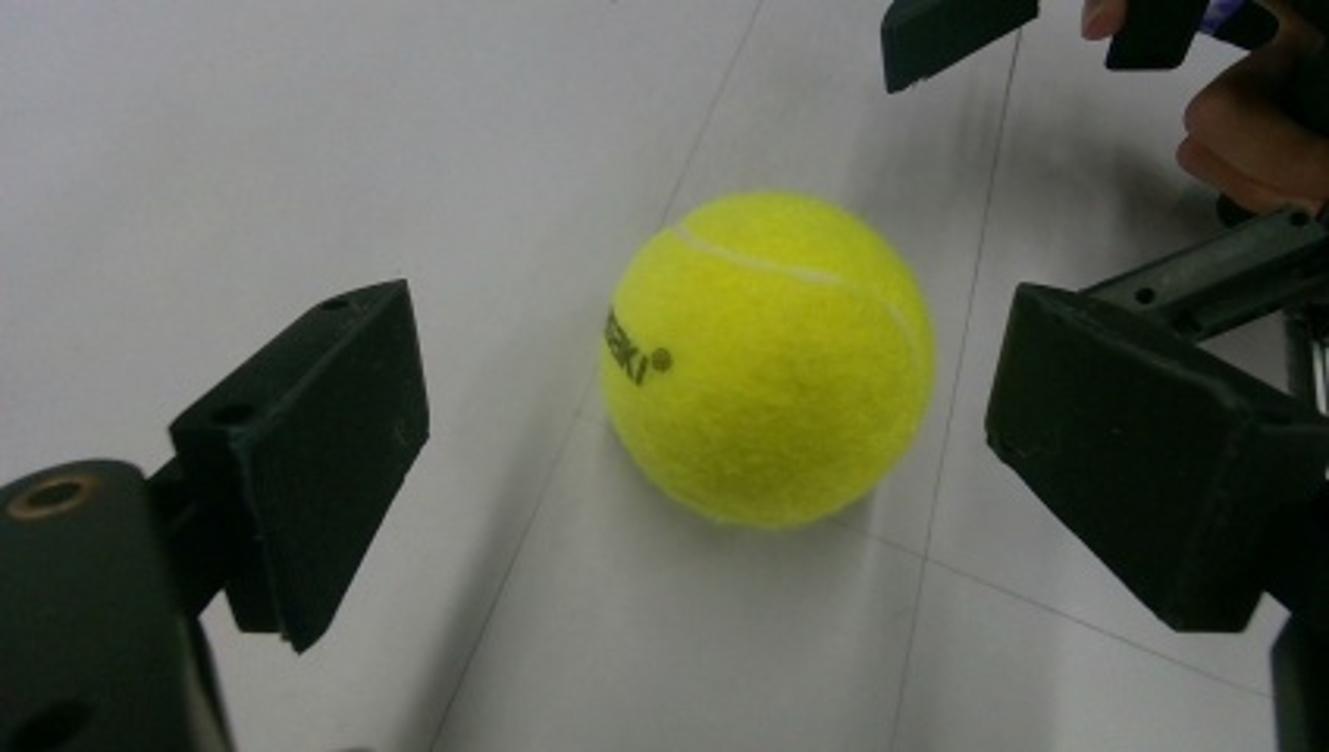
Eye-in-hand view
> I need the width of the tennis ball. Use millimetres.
~62mm
